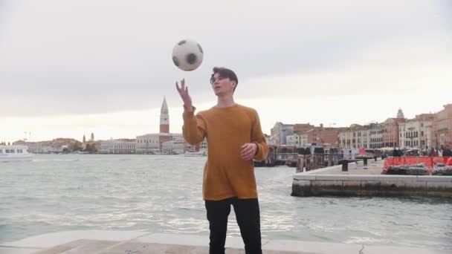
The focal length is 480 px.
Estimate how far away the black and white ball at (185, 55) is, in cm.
351.6
